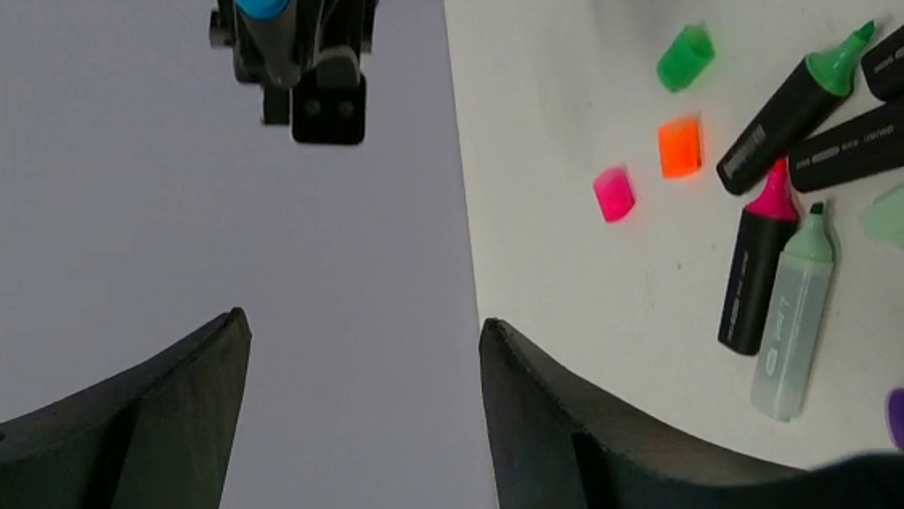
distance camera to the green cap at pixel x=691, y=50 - 36 centimeters
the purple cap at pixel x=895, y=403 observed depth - 24 centimeters
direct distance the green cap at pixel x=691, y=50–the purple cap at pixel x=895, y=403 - 21 centimeters
